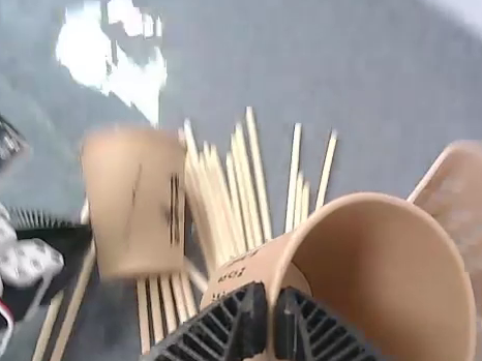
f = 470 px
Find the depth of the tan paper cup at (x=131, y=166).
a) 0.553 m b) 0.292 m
b
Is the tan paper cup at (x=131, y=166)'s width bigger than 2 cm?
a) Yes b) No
a
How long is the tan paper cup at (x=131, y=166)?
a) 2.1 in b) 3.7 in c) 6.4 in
b
